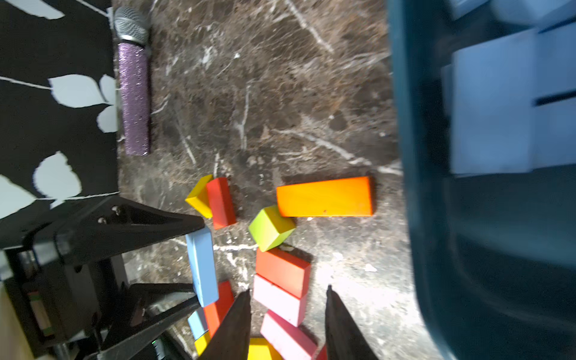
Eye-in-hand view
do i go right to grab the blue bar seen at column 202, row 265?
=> no
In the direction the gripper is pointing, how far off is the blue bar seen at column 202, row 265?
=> 5.4 centimetres
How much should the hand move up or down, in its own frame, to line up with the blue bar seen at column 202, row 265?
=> 3.7 centimetres down
